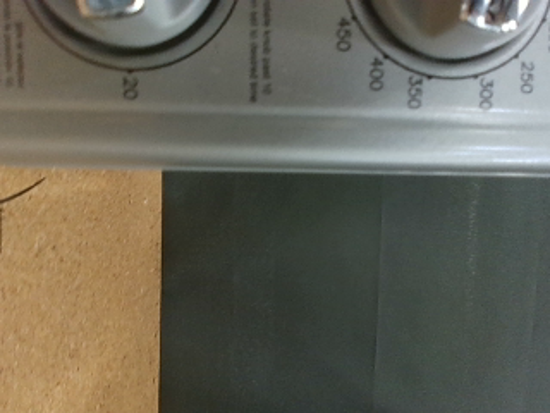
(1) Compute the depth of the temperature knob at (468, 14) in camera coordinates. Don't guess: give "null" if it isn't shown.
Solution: 8.5 cm
